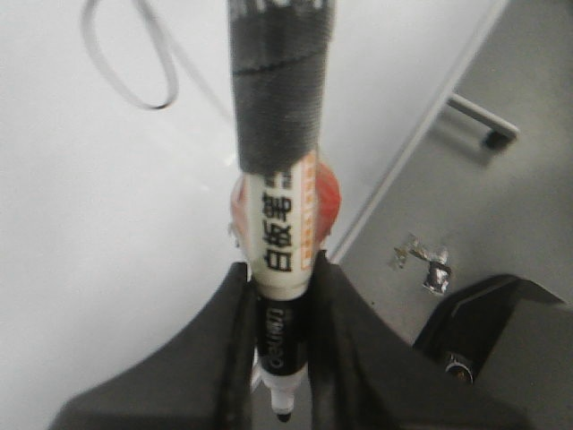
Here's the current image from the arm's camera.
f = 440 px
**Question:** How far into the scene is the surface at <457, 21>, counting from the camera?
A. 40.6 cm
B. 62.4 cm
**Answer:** A

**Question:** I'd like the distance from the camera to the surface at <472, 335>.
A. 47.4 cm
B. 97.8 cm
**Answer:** B

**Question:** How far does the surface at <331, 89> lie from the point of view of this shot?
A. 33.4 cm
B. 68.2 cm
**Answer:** A

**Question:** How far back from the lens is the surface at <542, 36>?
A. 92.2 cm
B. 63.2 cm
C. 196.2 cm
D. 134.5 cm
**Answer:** D

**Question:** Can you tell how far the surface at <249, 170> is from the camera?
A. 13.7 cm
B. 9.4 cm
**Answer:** B

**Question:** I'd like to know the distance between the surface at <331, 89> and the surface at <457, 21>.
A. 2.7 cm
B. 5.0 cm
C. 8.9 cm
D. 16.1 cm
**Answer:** D

